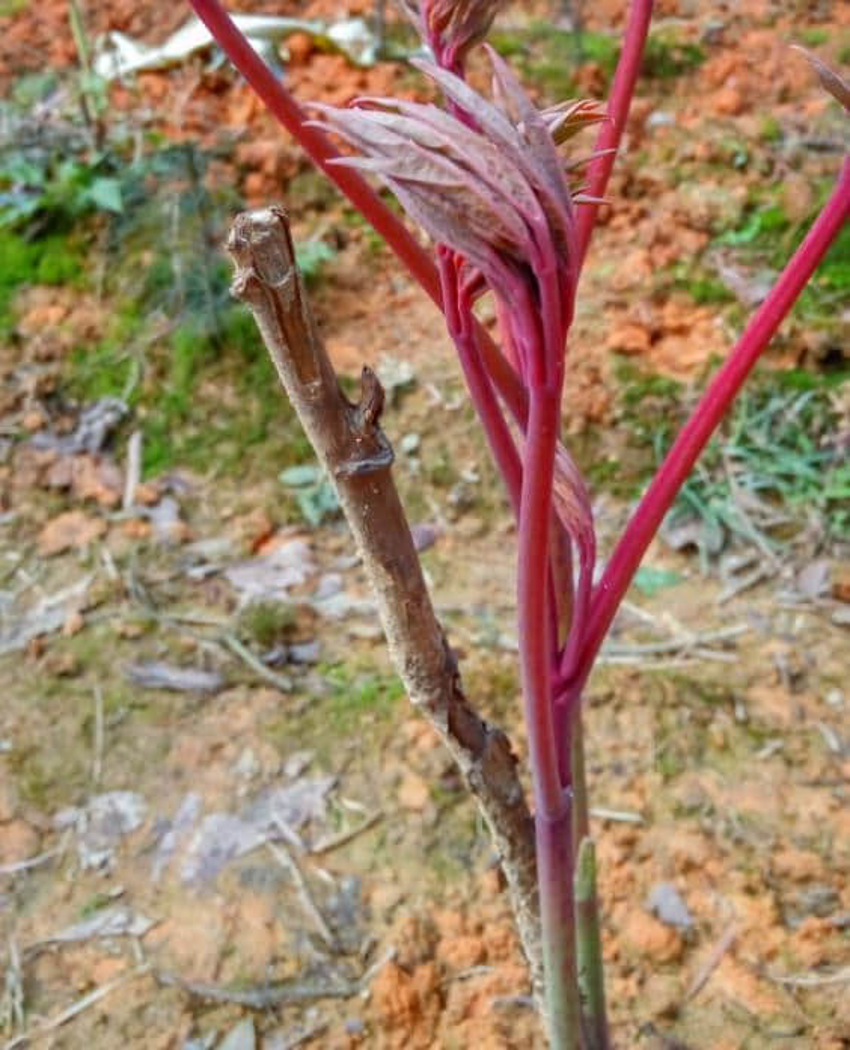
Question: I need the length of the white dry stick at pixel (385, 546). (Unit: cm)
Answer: about 19 cm

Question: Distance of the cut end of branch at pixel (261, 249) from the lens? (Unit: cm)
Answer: about 34 cm

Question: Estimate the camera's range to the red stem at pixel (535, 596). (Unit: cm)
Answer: about 35 cm

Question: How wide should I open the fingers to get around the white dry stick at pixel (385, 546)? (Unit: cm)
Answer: about 1 cm

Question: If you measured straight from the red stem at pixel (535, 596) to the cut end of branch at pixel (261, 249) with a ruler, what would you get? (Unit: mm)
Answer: about 89 mm

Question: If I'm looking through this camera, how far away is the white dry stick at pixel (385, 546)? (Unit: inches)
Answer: about 15 in

